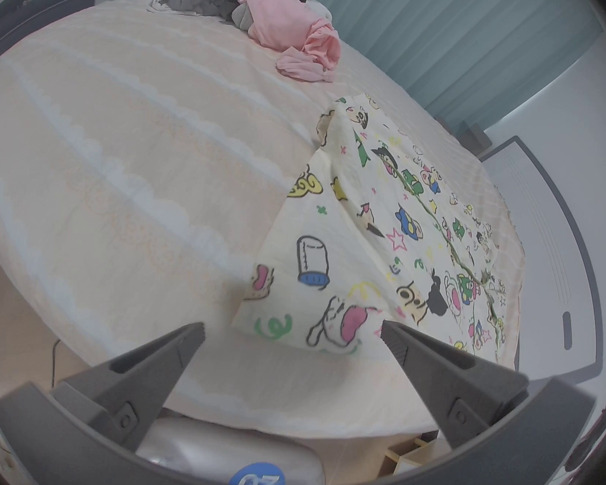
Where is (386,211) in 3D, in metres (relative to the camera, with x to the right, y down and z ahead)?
(0.092, -0.034, 0.197)

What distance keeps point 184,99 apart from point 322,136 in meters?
0.141

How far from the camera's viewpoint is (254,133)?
5.83 inches

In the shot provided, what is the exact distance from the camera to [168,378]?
5.7 cm

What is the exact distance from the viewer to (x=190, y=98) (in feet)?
0.420

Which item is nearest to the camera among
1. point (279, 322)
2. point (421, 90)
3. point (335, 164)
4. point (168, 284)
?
point (168, 284)

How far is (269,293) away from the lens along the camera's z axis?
110mm

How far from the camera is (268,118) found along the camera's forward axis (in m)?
0.164

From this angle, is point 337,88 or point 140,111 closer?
point 140,111

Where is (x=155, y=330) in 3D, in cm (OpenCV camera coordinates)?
(-7.6, 4.7, 7.7)

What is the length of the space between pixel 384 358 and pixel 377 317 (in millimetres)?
38

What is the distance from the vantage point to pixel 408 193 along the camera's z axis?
0.790 ft

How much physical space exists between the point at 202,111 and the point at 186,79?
61 millimetres

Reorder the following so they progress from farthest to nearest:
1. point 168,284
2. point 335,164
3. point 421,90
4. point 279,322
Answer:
point 421,90
point 335,164
point 279,322
point 168,284

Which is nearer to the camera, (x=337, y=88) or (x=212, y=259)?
(x=212, y=259)

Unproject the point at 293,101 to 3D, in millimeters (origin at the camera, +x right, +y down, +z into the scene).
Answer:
(-10, -173, 197)

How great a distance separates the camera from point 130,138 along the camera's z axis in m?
0.092

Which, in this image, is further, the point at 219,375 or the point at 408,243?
the point at 408,243

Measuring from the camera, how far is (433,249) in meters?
0.228

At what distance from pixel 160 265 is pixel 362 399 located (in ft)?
0.561

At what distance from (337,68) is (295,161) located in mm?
417

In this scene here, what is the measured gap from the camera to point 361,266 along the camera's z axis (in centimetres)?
14.0

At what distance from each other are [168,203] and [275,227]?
0.070m
